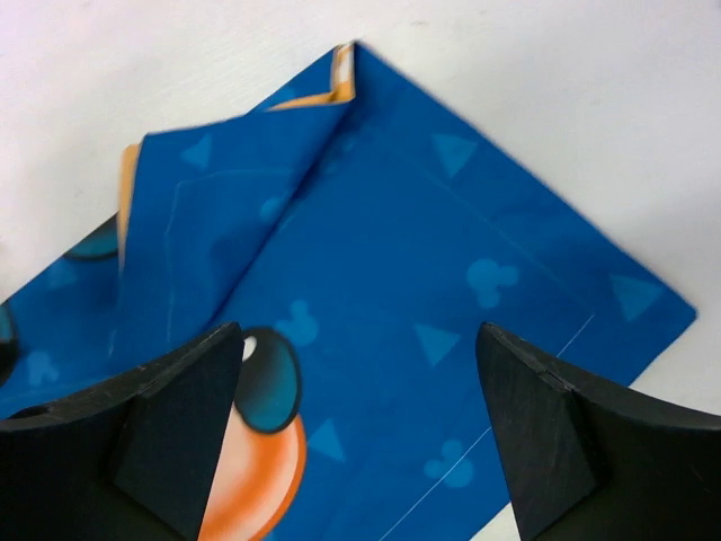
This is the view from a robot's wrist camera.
From where this photo was taken, how far away is the surface at [602, 113]? No need to be exact. Answer: 293 mm
What's the spatial distance between the surface at [34, 357] and the surface at [52, 117]? No need to be exact. Answer: 222 mm
What's the distance to the surface at [34, 357] from the camera position? No need to be exact. Answer: 412 mm
Can you tell how far the surface at [693, 263] is from the camera? No need to be exact. Answer: 284 mm
